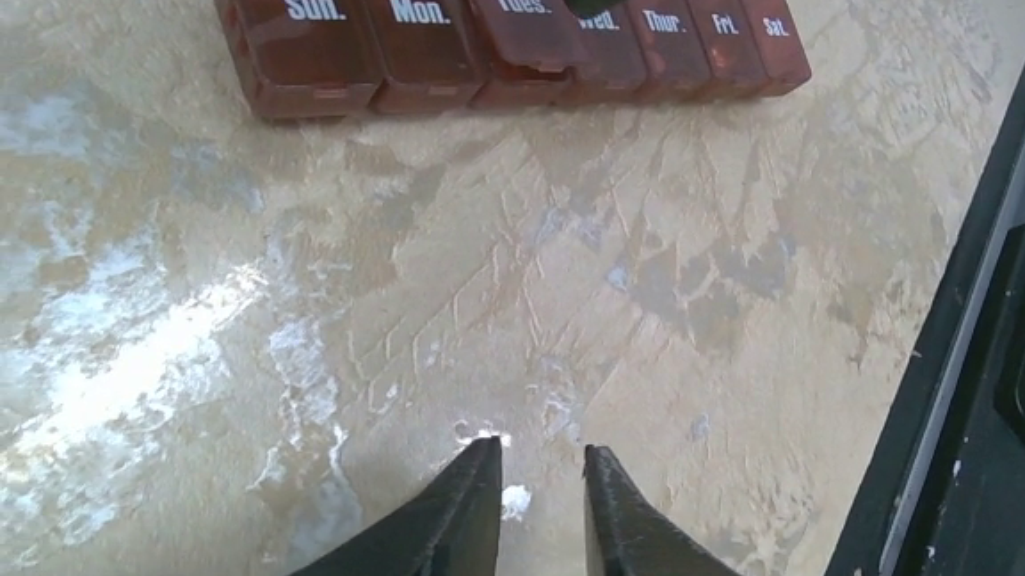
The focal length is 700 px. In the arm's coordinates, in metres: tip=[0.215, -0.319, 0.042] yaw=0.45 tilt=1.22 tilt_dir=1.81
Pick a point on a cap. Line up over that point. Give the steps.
Cap: pixel (290, 11)
Spot straight below the gripper: (481, 483)
Offset right in the picture ≈ -0.061 m
Offset up in the picture ≈ 0.096 m
Picture right, in the arm's axes = (cos(yaw), sin(yaw)) = (cos(0.45), sin(0.45)) = (0.900, 0.435)
Picture up, in the arm's axes = (-sin(yaw), cos(yaw)) = (-0.435, 0.900)
Move = offset right · picture right + offset up · picture up = -0.061 · (0.900, 0.435) + 0.096 · (-0.435, 0.900) = (-0.097, 0.060) m
New position = tip + move = (0.215, -0.319) + (-0.097, 0.060) = (0.118, -0.259) m
Length of the move = √((-0.097)² + 0.060²) = 0.114 m
Already lined up (within 0.02 m)? 0.114 ≥ 0.02, so no
